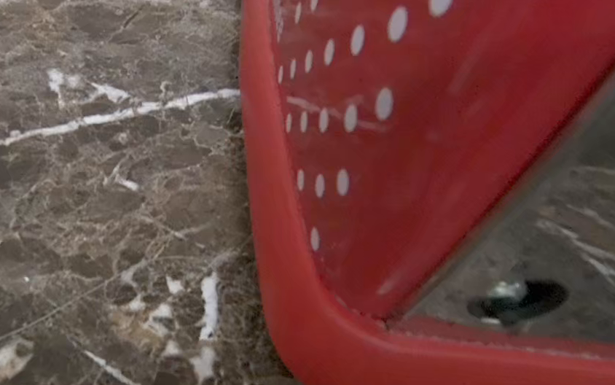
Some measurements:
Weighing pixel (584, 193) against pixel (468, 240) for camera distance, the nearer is pixel (468, 240).
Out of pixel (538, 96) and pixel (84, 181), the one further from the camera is pixel (84, 181).
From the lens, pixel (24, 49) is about 8.9 inches away.
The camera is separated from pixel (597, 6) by 3.3 inches.
